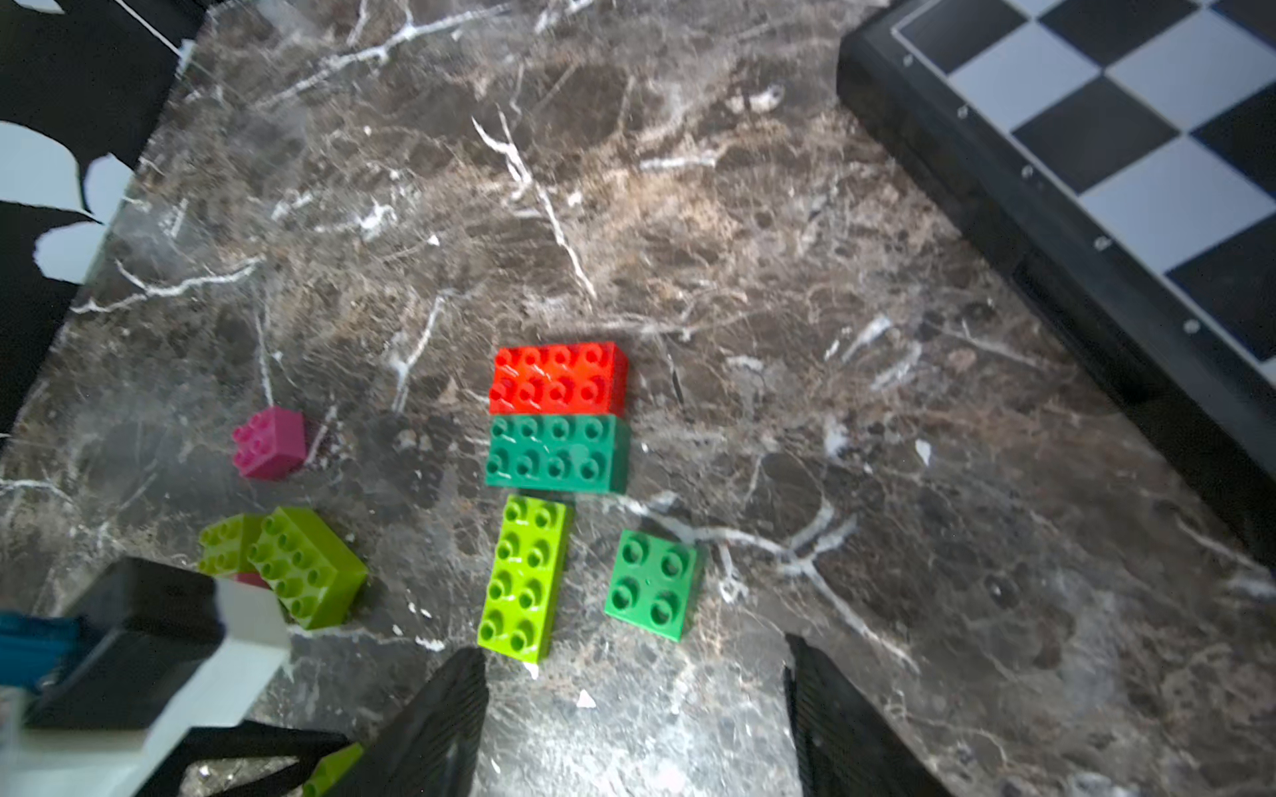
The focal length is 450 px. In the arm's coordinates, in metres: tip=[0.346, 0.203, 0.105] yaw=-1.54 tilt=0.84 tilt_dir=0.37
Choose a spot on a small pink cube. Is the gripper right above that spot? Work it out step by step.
Small pink cube: pixel (272, 436)
Spot straight below the gripper: (715, 619)
Error right in the picture ≈ -0.258 m
Error up in the picture ≈ 0.086 m
Picture right, in the arm's axes = (cos(yaw), sin(yaw)) = (cos(-1.54), sin(-1.54)) = (0.031, -1.000)
Picture up, in the arm's axes = (-sin(yaw), cos(yaw)) = (1.000, 0.031)
Move = error right × picture right + error up × picture up = -0.258 × (0.031, -1.000) + 0.086 × (1.000, 0.031) = (0.078, 0.261) m
Target = tip + move = (0.346, 0.203) + (0.078, 0.261) = (0.424, 0.464) m
Length of the move = √(0.078² + 0.261²) = 0.272 m
Lined up (within 0.02 m)? 0.272 ≥ 0.02, so no
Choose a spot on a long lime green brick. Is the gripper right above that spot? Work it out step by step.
Long lime green brick: pixel (516, 623)
Spot straight below the gripper: (715, 619)
Error right in the picture ≈ -0.086 m
Error up in the picture ≈ -0.004 m
Picture right, in the arm's axes = (cos(yaw), sin(yaw)) = (cos(-1.54), sin(-1.54)) = (0.031, -1.000)
Picture up, in the arm's axes = (-sin(yaw), cos(yaw)) = (1.000, 0.031)
Move = error right × picture right + error up × picture up = -0.086 × (0.031, -1.000) + (-0.004) × (1.000, 0.031) = (-0.007, 0.086) m
Target = tip + move = (0.346, 0.203) + (-0.007, 0.086) = (0.339, 0.289) m
Length of the move = √((-0.007)² + 0.086²) = 0.086 m
Lined up (within 0.02 m)? 0.086 ≥ 0.02, so no
